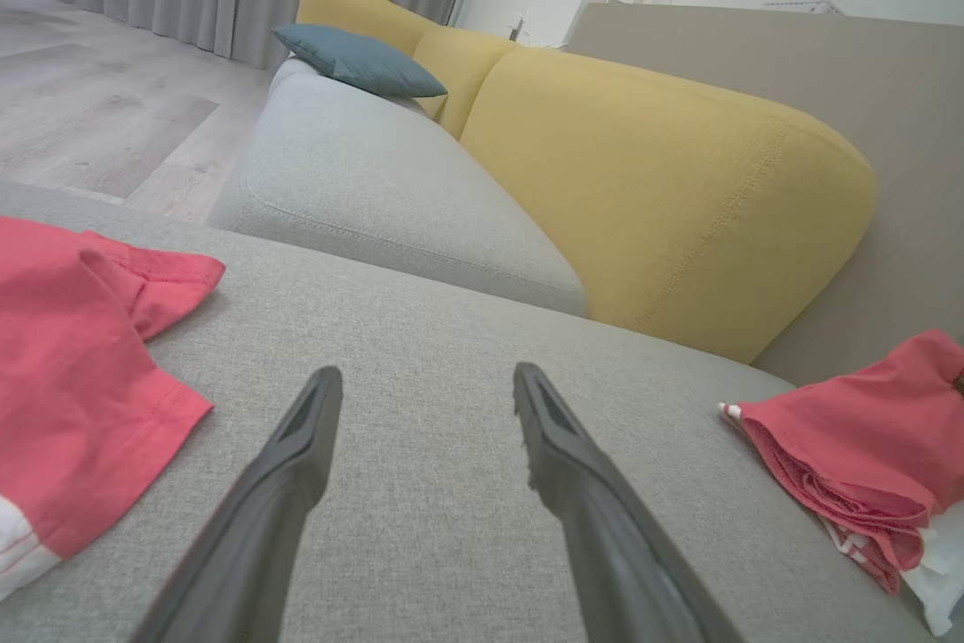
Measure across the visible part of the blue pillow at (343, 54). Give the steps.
Real size ≈ 65.1 cm
Opposite edges: (275, 29), (446, 92)
Size in the image = √((446 − 275)² + (92 − 29)²) = 182 px
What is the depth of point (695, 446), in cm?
31.5
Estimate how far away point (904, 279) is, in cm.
60.3
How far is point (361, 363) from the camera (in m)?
0.256
